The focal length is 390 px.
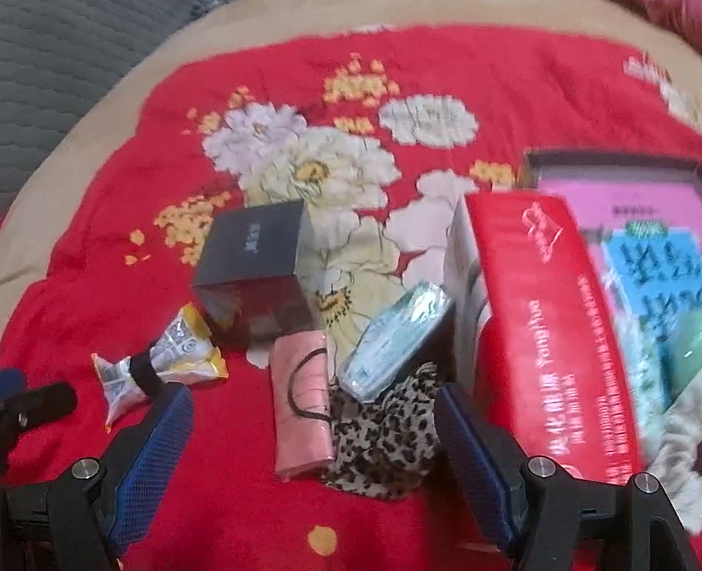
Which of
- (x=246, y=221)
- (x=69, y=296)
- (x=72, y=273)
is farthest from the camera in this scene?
(x=72, y=273)

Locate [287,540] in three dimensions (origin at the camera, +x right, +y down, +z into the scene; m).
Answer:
(-0.032, 0.143, 0.183)

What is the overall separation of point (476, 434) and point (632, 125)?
446mm

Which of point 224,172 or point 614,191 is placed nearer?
point 614,191

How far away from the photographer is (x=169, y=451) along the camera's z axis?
0.090m

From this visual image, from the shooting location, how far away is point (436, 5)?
2.099 ft

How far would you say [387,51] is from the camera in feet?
1.610

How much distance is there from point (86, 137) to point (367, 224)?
591 millimetres

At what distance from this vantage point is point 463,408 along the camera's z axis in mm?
104

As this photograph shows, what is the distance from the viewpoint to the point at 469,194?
0.204 meters

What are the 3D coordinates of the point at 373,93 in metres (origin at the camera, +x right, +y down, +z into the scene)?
(0.032, -0.238, 0.443)

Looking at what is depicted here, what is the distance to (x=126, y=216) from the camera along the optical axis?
1.261 ft

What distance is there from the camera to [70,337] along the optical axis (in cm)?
29.4

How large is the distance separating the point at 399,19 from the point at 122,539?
0.789 metres

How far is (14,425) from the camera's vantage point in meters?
0.110

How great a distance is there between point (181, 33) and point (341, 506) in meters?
1.169

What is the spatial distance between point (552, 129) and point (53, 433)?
569 mm

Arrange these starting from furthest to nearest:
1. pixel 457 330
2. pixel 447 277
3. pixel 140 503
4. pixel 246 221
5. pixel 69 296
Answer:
pixel 69 296, pixel 246 221, pixel 447 277, pixel 457 330, pixel 140 503

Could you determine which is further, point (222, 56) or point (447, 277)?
point (222, 56)

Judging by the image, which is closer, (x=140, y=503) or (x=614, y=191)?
(x=140, y=503)

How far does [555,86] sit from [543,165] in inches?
8.16

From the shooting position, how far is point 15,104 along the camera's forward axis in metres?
0.476

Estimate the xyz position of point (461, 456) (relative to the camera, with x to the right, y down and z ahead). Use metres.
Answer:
(0.031, 0.046, 0.097)
